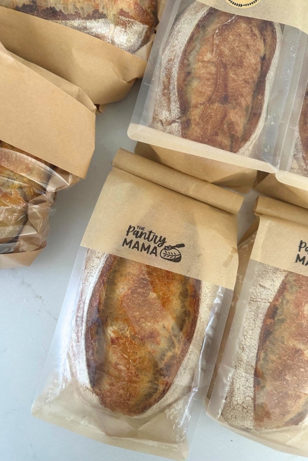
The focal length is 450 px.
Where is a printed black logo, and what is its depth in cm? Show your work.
Pixel: (151, 244)
Edges: (126, 233), (181, 255)
Size in the image = √((181 − 126)² + (255 − 233)²) = 59 px
Physical size ≈ 7.4 cm
Distance from the camera = focal length × physical size ÷ size in the image = 450 × 7.4 ÷ 59 = 56.4 cm
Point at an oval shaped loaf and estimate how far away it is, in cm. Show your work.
Pixel: (136, 334)
Edges: (132, 416), (140, 264)
Size in the image = √((140 − 132)² + (416 − 264)²) = 152 px
Physical size ≈ 18.6 cm
Distance from the camera = focal length × physical size ÷ size in the image = 450 × 18.6 ÷ 152 = 55.1 cm
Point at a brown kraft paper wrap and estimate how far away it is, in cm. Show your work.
Pixel: (145, 304)
Edges: (110, 442), (177, 172)
Size in the image = √((177 − 110)² + (442 − 172)²) = 278 px
Physical size ≈ 35.0 cm
Distance from the camera = focal length × physical size ÷ size in the image = 450 × 35.0 ÷ 278 = 56.7 cm
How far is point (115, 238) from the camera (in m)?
0.564
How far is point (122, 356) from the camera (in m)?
0.540
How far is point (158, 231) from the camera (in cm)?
57.2
